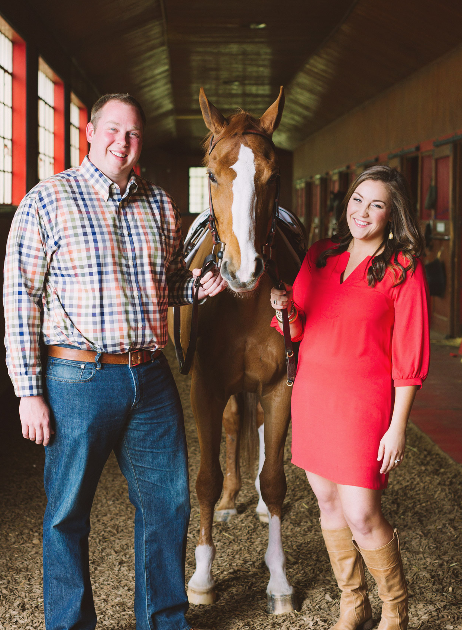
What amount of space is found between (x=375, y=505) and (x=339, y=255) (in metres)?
0.76

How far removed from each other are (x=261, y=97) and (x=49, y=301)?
52.2 feet

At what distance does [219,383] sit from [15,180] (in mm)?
4780

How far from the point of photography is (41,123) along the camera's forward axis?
7813mm

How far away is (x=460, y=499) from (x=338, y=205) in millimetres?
9439

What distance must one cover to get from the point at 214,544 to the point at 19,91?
5.08m

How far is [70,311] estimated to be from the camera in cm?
182

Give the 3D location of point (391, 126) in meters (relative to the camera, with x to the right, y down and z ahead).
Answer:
(2.57, -3.03, 10.90)

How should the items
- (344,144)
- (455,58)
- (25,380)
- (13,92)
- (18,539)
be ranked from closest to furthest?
1. (25,380)
2. (18,539)
3. (13,92)
4. (455,58)
5. (344,144)

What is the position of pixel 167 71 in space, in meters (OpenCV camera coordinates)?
(-1.24, -4.71, 13.14)

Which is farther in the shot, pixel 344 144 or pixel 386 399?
pixel 344 144

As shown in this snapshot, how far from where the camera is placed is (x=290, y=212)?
345 centimetres

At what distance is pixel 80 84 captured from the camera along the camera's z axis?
9.79 m

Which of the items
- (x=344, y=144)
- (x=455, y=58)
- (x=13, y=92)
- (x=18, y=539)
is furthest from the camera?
(x=344, y=144)

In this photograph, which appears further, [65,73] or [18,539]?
[65,73]

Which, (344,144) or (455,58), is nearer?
(455,58)

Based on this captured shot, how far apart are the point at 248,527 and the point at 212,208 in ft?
5.54

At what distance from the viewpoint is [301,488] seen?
363 centimetres

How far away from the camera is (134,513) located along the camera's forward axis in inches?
130

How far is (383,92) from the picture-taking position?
11326 mm

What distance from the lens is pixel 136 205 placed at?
1.95 m

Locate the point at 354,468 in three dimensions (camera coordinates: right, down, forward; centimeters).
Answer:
(35, 44, 192)

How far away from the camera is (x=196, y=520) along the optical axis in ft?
10.6
